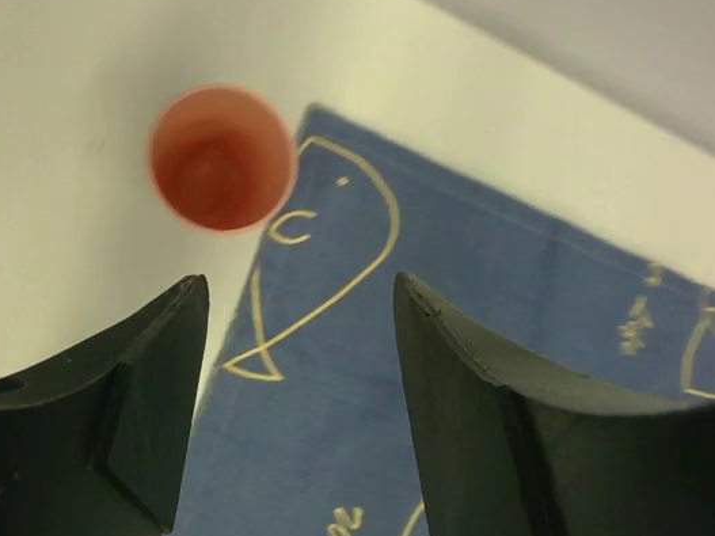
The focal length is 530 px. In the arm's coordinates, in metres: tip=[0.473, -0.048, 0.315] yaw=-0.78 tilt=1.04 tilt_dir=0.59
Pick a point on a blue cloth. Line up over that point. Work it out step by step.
Blue cloth: at (303, 457)
Going straight down, the gripper lands at: (190, 291)
Offset right in the image ≈ 0.095 m
Offset up in the image ≈ -0.136 m
Image right, in the arm's axes = (cos(yaw), sin(yaw)) = (cos(-0.78), sin(-0.78)) = (0.711, -0.703)
Image up, in the arm's axes = (-sin(yaw), cos(yaw)) = (0.703, 0.711)
Move = offset right * image right + offset up * image up = 0.095 * (0.711, -0.703) + (-0.136) * (0.703, 0.711) = (-0.028, -0.163) m
New position = tip + move = (0.473, -0.048) + (-0.028, -0.163) = (0.445, -0.211) m
Distance to move = sqrt((-0.028)^2 + (-0.163)^2) = 0.165 m
Lined up already (within 0.02 m)? 0.165 >= 0.02, so no
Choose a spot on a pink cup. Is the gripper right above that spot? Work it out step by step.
Pink cup: at (221, 155)
Going straight down, the gripper lands at: (190, 291)
Offset right in the image ≈ 0.021 m
Offset up in the image ≈ 0.108 m
Image right, in the arm's axes = (cos(yaw), sin(yaw)) = (cos(-0.78), sin(-0.78)) = (0.711, -0.703)
Image up, in the arm's axes = (-sin(yaw), cos(yaw)) = (0.703, 0.711)
Move = offset right * image right + offset up * image up = 0.021 * (0.711, -0.703) + 0.108 * (0.703, 0.711) = (0.091, 0.062) m
New position = tip + move = (0.473, -0.048) + (0.091, 0.062) = (0.564, 0.014) m
Distance to move = sqrt(0.091^2 + 0.062^2) = 0.110 m
Lined up (within 0.02 m)? 0.110 >= 0.02, so no
